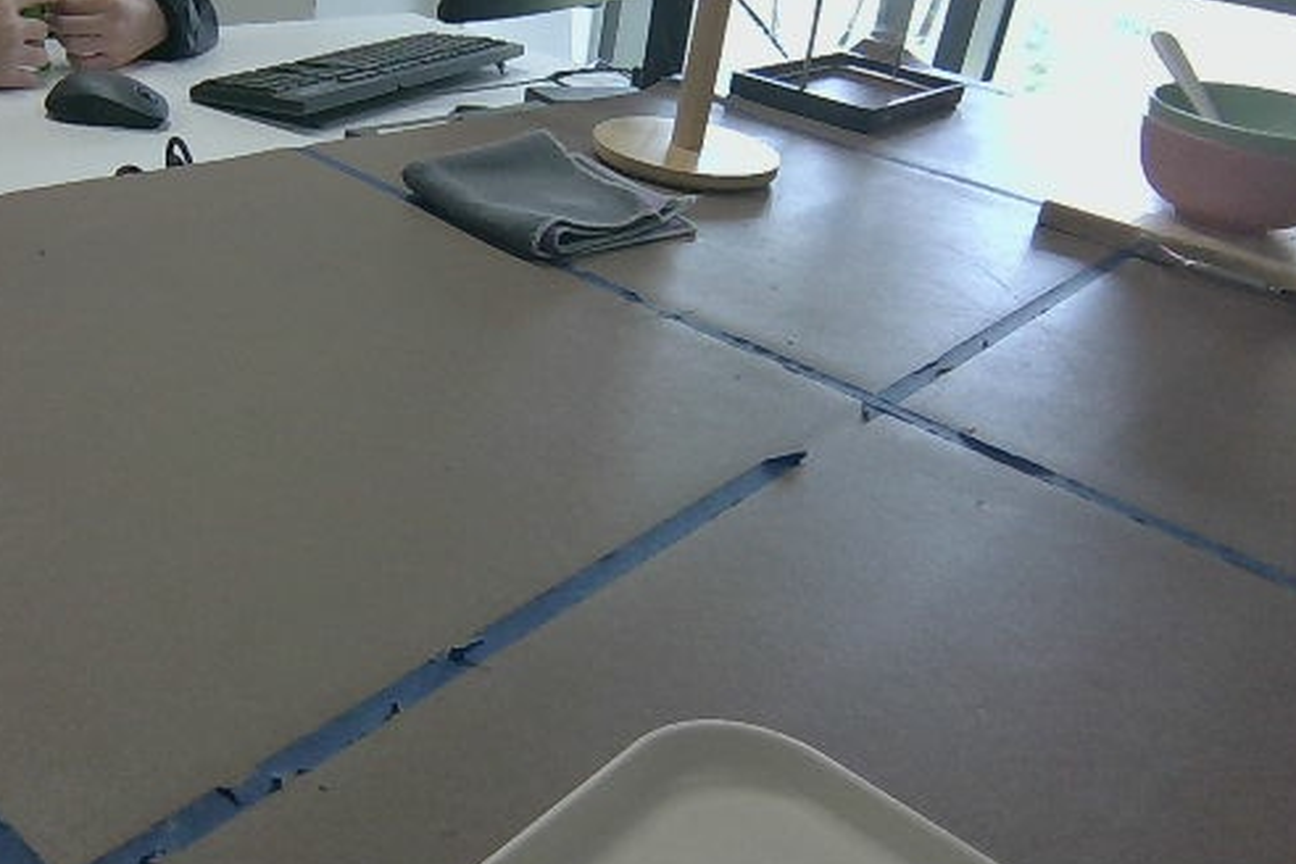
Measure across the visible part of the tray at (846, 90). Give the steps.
Actual span ≈ 17.2 cm
Opposite edges: (747, 69), (943, 110)
Apparent span = √((943 − 747)² + (110 − 69)²) = 200 px
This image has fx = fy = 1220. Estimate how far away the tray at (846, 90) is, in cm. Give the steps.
Depth = focal length × actual span / apparent span = 1220 × 17.2 / 200 = 104.9 cm
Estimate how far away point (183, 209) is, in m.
0.643
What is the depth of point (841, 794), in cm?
30.4
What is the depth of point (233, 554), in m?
0.378
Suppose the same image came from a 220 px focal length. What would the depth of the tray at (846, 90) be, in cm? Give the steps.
Depth = focal length × actual span / apparent span = 220 × 17.2 / 200 = 18.9 cm
